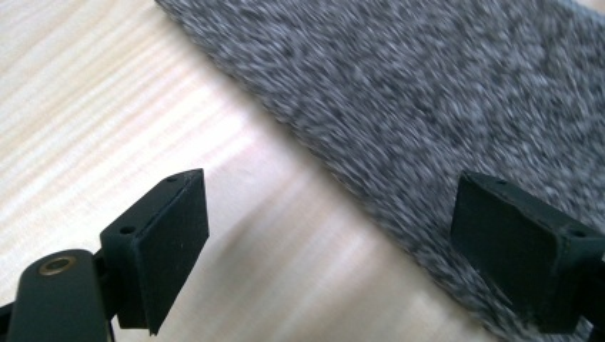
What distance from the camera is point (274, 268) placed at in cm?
11.2

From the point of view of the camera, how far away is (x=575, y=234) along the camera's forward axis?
0.06 m

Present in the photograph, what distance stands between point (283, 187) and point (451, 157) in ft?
0.21

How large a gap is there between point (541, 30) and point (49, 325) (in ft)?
0.64

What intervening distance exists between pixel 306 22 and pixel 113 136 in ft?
0.33

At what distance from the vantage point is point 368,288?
0.11m

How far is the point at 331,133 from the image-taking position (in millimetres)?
124

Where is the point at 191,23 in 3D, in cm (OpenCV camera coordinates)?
(-5.2, -7.0, 14.5)

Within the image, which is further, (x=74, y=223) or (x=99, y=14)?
(x=99, y=14)

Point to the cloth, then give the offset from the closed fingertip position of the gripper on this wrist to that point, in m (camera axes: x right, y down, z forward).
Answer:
[441,91], offset (0.046, -0.039, 0.010)

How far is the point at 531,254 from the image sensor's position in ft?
0.22

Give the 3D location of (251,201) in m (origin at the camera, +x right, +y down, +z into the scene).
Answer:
(-0.020, 0.012, 0.120)

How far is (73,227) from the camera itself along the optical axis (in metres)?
0.12

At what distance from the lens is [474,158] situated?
0.368 ft

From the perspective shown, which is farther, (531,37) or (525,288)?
(531,37)

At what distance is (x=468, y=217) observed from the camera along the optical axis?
8.8cm

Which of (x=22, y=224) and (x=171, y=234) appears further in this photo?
(x=22, y=224)

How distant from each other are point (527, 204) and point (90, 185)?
0.479 ft
